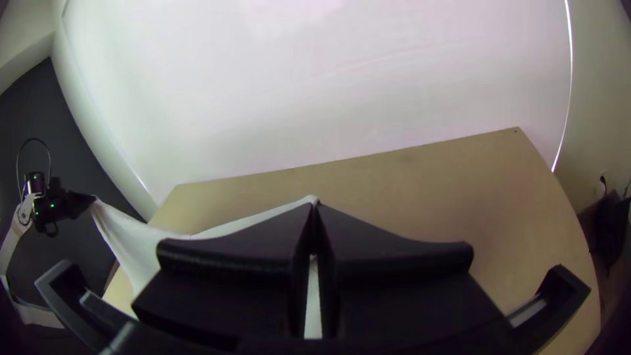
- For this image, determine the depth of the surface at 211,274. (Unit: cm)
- Around 3.7 cm.
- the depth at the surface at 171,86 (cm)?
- 57.7 cm from the camera.
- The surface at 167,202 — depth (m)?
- Estimated at 0.754 m.
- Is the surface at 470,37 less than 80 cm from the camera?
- yes
